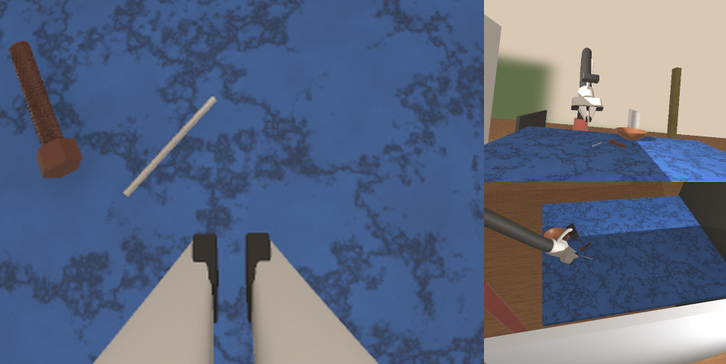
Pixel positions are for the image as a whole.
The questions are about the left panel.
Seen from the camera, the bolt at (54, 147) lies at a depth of 8.3 inches.
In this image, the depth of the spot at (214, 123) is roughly 9.1 inches.
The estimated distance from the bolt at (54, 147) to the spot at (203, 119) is 2.8 inches.
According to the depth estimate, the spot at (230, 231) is 8.7 inches from the camera.
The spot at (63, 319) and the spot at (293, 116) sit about 5.7 inches from each other.
